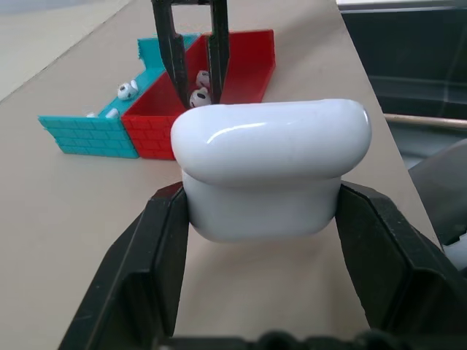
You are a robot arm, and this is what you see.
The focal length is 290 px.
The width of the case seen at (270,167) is 4.6 centimetres.
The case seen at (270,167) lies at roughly 7.1 centimetres from the camera.
